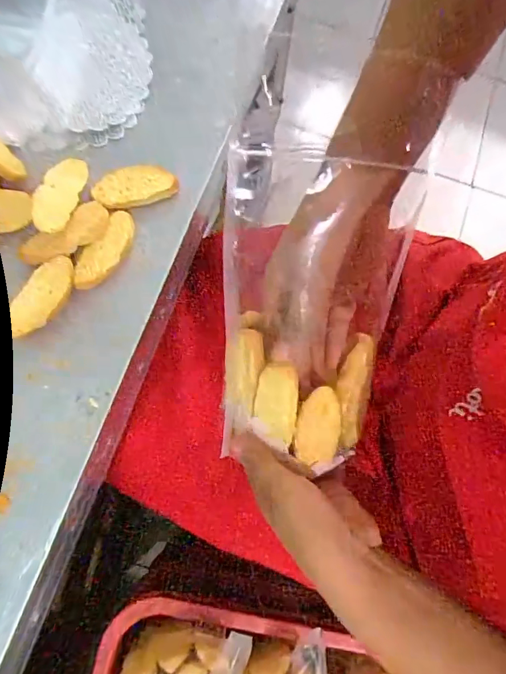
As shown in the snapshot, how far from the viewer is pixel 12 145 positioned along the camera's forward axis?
1.497 feet

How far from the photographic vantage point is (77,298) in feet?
1.344

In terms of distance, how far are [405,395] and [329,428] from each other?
4.06 inches

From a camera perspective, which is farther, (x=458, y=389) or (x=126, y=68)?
(x=126, y=68)

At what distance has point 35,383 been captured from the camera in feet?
1.280

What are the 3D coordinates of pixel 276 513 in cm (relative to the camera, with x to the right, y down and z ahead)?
(1.6, 12.1, 30.2)

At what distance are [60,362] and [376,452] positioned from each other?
0.949ft

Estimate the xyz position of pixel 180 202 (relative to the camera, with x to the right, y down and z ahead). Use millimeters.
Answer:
(-72, -134, 441)

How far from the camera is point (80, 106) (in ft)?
1.545

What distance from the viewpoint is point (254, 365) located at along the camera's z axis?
12.21 inches

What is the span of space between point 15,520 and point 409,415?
34.8cm

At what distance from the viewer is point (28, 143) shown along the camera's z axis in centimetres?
45.9

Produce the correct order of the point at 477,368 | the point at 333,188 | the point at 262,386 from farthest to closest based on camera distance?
the point at 477,368 > the point at 262,386 > the point at 333,188

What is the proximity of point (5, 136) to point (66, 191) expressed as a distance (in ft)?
0.348

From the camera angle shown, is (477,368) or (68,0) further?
(68,0)

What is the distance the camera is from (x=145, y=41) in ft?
1.659

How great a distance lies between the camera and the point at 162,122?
0.482 m

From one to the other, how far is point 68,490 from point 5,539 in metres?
0.058

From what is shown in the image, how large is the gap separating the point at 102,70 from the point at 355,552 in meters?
0.532

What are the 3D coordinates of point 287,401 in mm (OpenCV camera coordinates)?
(24, 45, 310)

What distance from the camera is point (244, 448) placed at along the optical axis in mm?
330

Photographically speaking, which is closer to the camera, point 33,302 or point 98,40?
point 33,302

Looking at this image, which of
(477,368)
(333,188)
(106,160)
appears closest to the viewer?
(333,188)
